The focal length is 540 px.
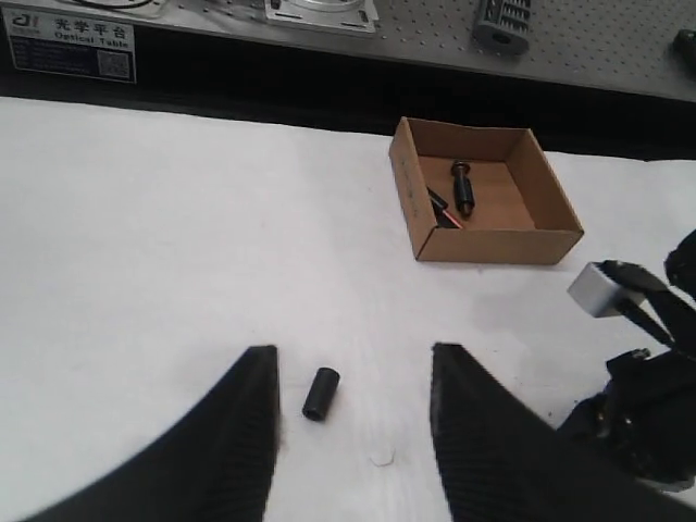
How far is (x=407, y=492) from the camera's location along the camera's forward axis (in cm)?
36.1

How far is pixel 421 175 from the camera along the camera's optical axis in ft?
1.621

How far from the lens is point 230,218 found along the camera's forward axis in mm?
478

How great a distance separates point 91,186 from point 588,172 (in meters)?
0.540

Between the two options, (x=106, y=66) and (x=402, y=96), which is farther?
(x=402, y=96)

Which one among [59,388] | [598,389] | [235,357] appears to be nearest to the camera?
[59,388]

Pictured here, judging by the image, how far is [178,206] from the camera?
473 millimetres

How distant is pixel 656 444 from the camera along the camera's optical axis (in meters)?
0.275

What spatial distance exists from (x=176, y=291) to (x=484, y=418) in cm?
36.8

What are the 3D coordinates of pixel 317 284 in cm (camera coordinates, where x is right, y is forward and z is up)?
(-2.7, 45.3, -3.9)

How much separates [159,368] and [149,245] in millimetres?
110

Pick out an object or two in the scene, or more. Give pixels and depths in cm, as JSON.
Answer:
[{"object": "cardboard box", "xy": [484, 233], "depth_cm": 47.3}, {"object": "black sleeve", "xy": [321, 393], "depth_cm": 37.6}]

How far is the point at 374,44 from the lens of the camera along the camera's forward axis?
0.610 m

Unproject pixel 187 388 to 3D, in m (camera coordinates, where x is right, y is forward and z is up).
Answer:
(-0.111, 0.372, -0.104)

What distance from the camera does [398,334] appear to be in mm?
439

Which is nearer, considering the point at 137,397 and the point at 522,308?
the point at 137,397

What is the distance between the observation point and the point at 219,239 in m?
0.460

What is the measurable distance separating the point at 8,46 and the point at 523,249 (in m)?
0.548
